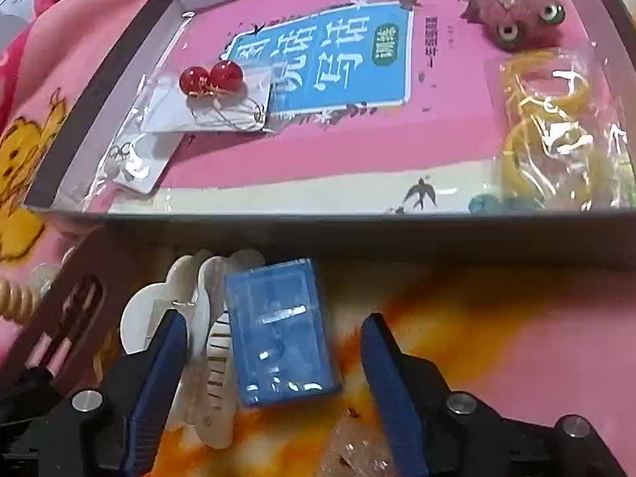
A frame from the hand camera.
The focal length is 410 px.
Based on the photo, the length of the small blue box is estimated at 4.2cm.
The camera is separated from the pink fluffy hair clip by 13.7cm.
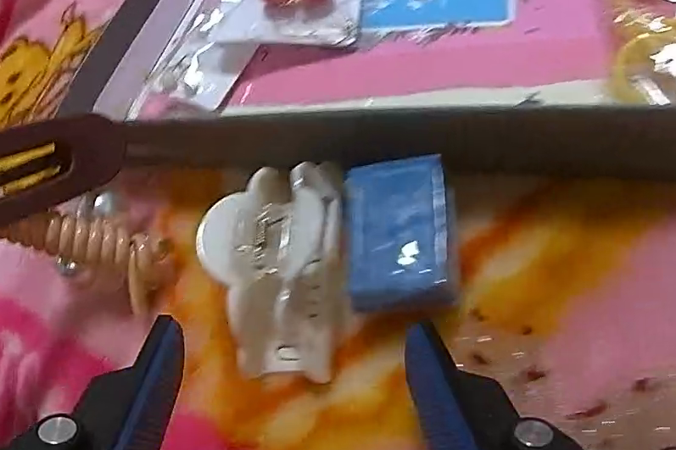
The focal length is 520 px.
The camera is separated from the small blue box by 14.5cm.
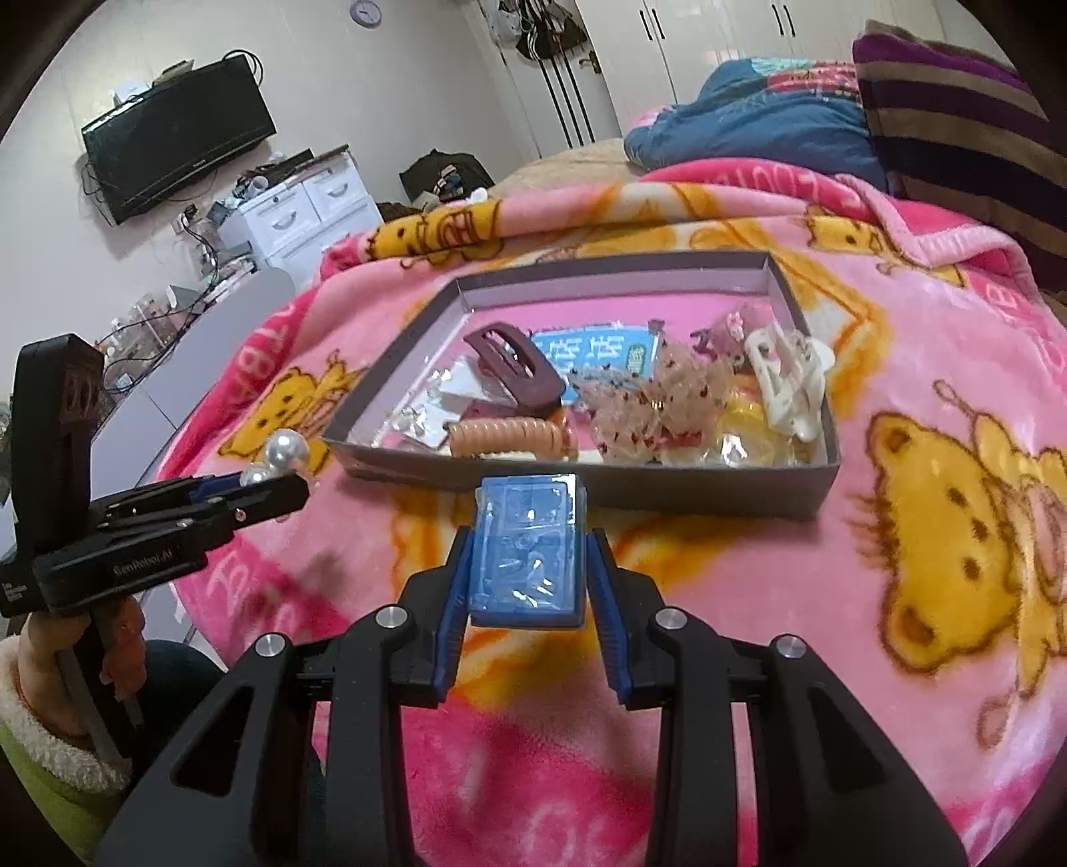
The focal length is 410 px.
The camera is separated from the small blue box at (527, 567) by 10.2cm.
